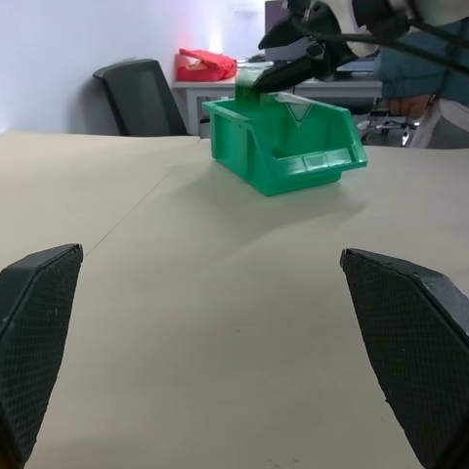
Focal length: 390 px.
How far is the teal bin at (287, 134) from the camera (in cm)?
53.1
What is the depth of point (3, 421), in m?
0.060
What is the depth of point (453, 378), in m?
0.061
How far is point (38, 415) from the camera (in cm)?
7.2
